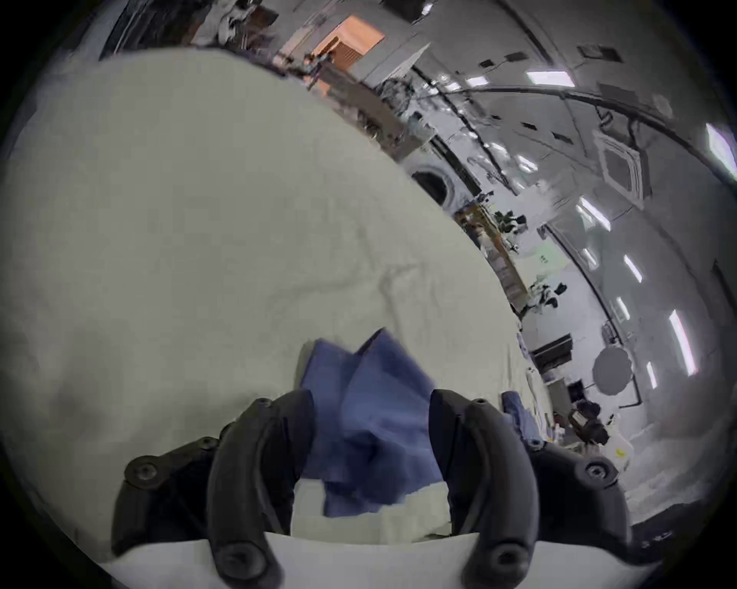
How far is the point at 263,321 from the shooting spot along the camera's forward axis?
144 mm

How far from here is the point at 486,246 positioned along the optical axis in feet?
14.734

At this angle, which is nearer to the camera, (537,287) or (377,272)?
(377,272)

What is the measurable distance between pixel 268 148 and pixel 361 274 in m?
0.222

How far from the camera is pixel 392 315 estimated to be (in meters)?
0.263

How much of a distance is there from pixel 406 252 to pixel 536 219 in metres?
7.762

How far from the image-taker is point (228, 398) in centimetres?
10.2

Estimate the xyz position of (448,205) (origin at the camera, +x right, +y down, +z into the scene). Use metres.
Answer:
(0.623, -0.703, 1.559)

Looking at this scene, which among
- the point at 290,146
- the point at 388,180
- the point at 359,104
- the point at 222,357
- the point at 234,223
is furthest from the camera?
the point at 359,104

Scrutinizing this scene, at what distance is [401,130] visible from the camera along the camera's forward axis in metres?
1.221

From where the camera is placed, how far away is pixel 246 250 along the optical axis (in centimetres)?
15.8

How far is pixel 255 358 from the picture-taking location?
0.416 ft

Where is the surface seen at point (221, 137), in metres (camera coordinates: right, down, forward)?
(-0.181, -0.195, 0.182)

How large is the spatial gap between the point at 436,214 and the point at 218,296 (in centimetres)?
85.7

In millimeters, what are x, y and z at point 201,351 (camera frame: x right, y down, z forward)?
(-100, 34, 103)

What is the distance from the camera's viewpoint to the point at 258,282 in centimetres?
15.4

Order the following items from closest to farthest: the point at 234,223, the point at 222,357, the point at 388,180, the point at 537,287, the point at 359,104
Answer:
1. the point at 222,357
2. the point at 234,223
3. the point at 388,180
4. the point at 359,104
5. the point at 537,287

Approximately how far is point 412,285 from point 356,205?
156 millimetres

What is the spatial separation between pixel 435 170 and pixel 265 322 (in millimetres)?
1596

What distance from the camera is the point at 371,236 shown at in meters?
0.319

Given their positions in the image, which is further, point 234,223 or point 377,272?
point 377,272

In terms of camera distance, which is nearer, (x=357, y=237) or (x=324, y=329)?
(x=324, y=329)

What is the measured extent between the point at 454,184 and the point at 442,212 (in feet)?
2.077
